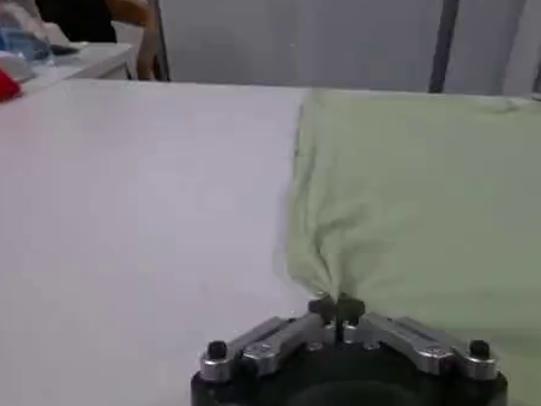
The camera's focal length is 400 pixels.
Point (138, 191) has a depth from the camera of 34.9 cm.
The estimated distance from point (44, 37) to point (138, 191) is 54.8 cm.
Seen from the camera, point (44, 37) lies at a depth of 73.2 cm.
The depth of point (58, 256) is 28.1 cm.
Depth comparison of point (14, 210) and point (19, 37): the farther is point (19, 37).
